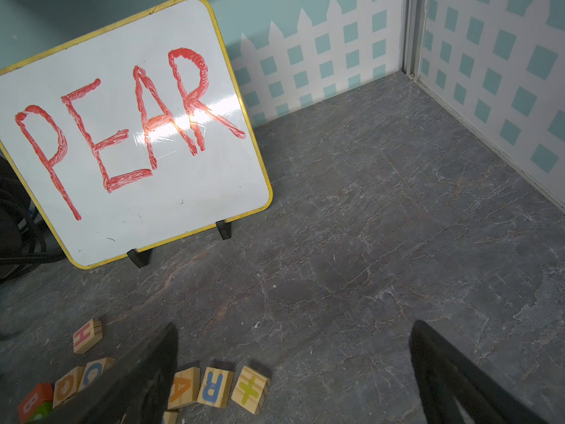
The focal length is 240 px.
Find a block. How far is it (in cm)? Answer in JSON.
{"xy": [216, 384], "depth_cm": 25.5}
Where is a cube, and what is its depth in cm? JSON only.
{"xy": [89, 334], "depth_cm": 33.4}
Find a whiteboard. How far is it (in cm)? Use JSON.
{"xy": [70, 99], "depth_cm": 32.7}
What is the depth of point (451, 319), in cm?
24.6
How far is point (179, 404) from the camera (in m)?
0.26
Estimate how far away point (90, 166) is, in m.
0.35
